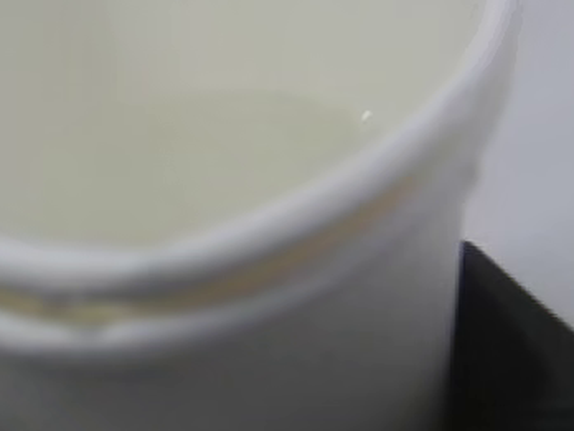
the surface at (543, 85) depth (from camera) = 296 millimetres
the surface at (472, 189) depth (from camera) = 253 millimetres
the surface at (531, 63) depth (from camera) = 308 millimetres
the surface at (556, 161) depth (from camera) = 262 millimetres
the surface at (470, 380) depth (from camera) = 101 millimetres
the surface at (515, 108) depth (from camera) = 286 millimetres
